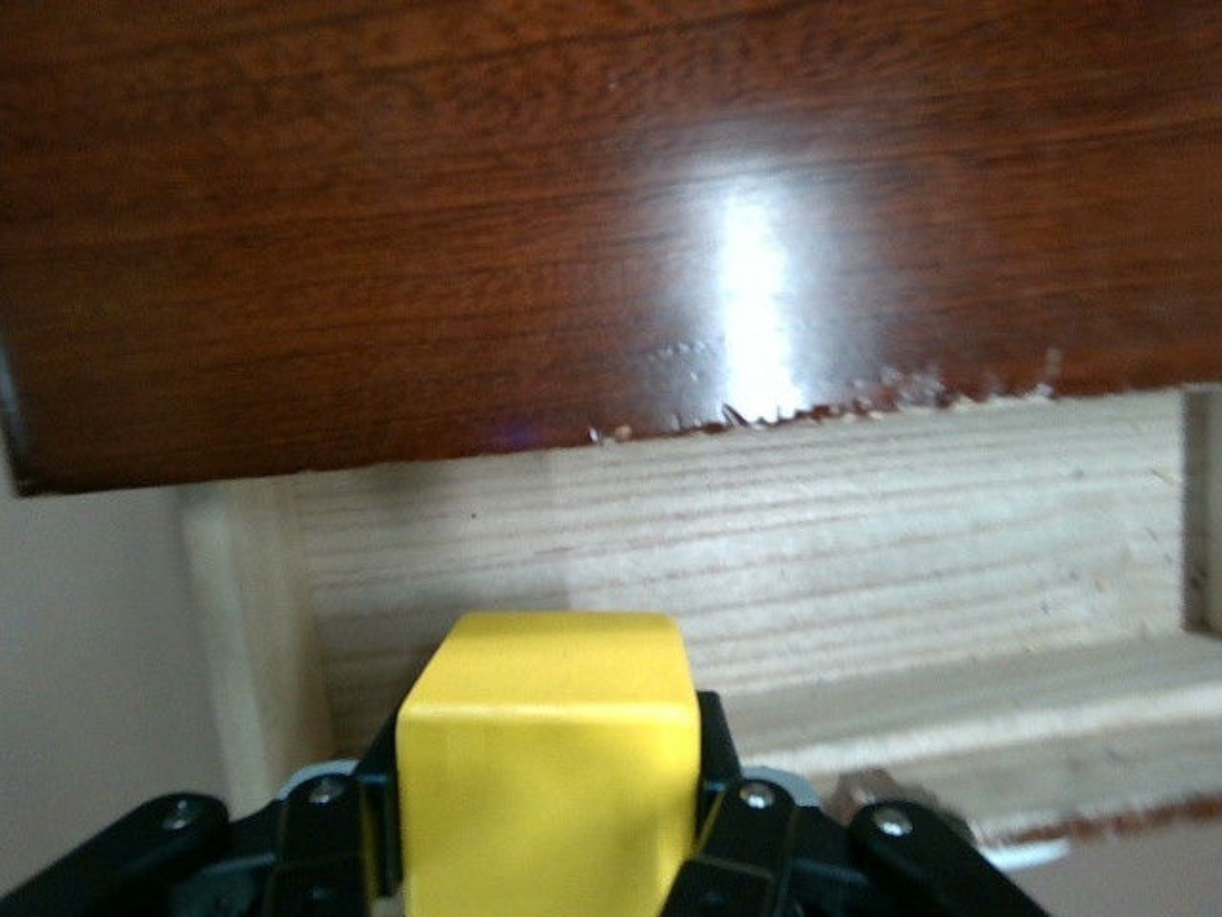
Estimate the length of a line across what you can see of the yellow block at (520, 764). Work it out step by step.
True size ≈ 4.9 cm
Opposite edges: (400, 764), (697, 764)
Size in the image = 697 − 400 = 297 px
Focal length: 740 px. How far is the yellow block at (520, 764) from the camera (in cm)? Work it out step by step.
Distance from the camera = focal length × true size ÷ size in the image = 740 × 4.9 ÷ 297 = 12.2 cm
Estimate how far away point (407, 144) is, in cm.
13.5
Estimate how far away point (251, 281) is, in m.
0.14
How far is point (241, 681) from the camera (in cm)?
18.7
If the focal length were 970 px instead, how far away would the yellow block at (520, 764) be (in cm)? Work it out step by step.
Distance from the camera = focal length × true size ÷ size in the image = 970 × 4.9 ÷ 297 = 16.0 cm
